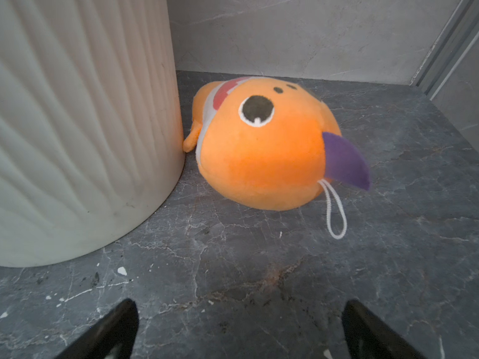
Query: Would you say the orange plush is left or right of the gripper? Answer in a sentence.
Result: The orange plush is positioned to the gripper's right.
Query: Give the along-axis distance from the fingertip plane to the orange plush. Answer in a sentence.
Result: In the pointing direction, the distance still to close between the jaws and the orange plush is 6.7 cm.
